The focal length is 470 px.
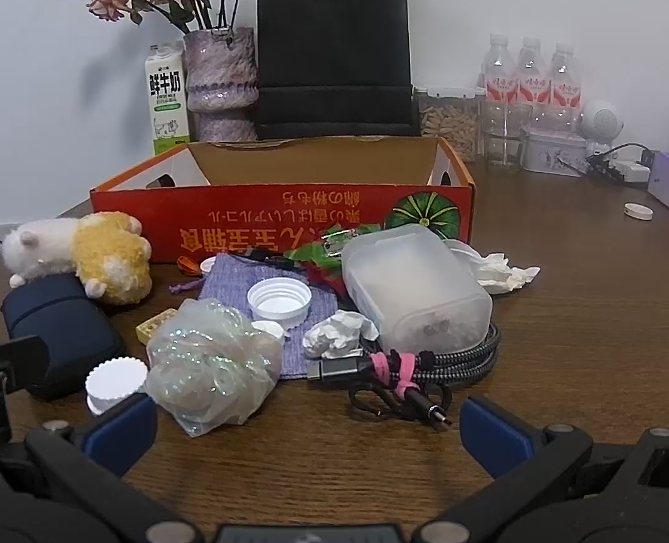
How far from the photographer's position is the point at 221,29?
0.689m

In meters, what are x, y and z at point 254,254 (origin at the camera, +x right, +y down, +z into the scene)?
(-0.059, -0.013, 0.342)

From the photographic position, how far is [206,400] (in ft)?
0.647

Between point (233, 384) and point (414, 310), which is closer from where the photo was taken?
point (233, 384)

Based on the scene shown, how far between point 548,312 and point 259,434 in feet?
0.717

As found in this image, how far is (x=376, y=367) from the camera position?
0.231 metres

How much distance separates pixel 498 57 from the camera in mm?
715

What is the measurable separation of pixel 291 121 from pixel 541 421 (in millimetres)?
650

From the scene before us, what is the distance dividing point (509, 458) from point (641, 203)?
618mm

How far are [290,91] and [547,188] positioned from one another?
43.1cm

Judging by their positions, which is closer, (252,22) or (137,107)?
(252,22)

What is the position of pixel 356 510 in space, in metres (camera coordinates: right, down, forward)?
(0.010, 0.098, 0.174)

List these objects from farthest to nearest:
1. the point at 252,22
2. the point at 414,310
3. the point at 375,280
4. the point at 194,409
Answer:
the point at 252,22, the point at 375,280, the point at 414,310, the point at 194,409

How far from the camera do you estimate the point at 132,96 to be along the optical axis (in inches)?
34.69

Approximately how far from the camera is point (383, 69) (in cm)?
68.6

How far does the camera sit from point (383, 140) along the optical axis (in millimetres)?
547

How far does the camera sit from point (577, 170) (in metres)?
0.675

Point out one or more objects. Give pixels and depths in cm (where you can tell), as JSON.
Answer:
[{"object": "white cap", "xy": [115, 384], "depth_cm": 22.4}, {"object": "red cardboard box", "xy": [284, 218], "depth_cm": 36.5}, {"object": "navy zip case", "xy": [59, 330], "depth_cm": 25.1}, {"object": "frosted plastic tub", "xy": [416, 287], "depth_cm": 25.6}, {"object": "bundled cable", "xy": [404, 374]}, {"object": "white-and-yellow plush", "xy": [84, 252], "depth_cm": 30.6}]
